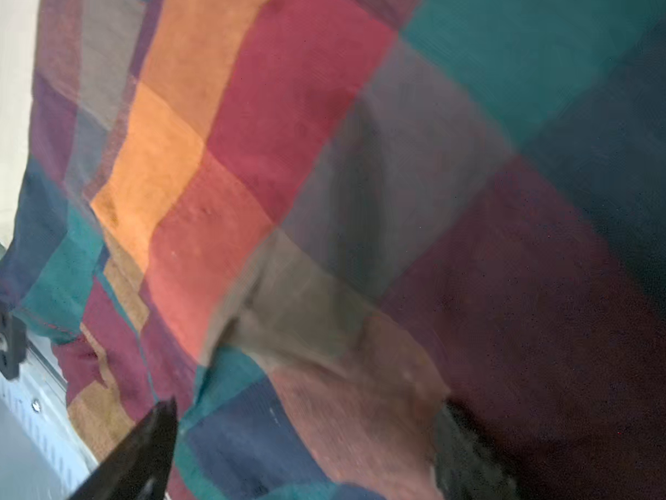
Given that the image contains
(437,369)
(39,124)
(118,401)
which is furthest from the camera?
(118,401)

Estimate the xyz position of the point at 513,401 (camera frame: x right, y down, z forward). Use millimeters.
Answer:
(40, 31, 89)

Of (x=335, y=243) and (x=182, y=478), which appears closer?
(x=335, y=243)

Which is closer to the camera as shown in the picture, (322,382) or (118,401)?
(322,382)

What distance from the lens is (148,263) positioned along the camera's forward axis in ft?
0.400

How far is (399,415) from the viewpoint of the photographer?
0.104 meters

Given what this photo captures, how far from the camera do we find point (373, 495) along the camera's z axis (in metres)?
0.116

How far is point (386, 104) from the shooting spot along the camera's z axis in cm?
7.6

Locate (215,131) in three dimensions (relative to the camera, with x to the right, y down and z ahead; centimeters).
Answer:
(-3.2, -3.0, 9.6)

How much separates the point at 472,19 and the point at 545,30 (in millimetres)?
12

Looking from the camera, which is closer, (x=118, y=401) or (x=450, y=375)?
(x=450, y=375)

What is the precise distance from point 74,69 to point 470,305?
0.148 m

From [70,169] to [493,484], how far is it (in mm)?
165

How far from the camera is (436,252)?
0.086 meters

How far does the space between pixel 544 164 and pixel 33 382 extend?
0.326 meters

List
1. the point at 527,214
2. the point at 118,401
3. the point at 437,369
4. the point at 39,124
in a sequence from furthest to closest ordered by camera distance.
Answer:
1. the point at 118,401
2. the point at 39,124
3. the point at 437,369
4. the point at 527,214

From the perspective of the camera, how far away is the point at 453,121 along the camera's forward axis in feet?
0.240

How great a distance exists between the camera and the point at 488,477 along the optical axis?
75mm

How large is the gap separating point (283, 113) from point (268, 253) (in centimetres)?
3.5

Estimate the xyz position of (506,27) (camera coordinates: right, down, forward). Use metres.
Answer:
(0.030, -0.036, 0.064)

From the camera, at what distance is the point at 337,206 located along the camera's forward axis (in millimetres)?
88

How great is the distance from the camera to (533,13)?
62mm

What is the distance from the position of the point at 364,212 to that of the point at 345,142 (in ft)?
0.052
